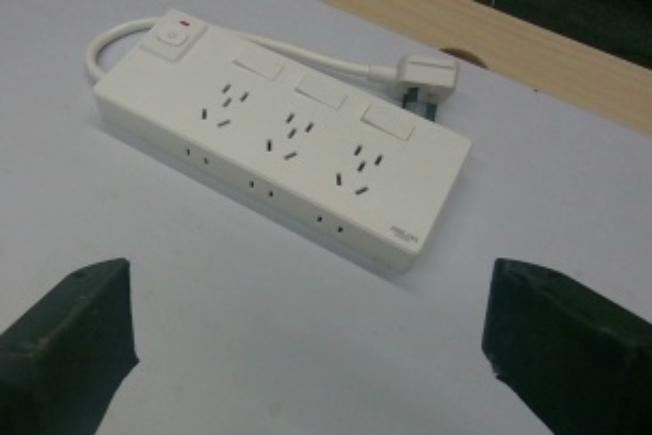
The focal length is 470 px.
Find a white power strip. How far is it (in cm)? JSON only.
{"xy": [331, 154], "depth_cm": 25.9}
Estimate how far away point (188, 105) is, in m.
0.272
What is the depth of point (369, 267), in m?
0.259
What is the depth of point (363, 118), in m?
0.268
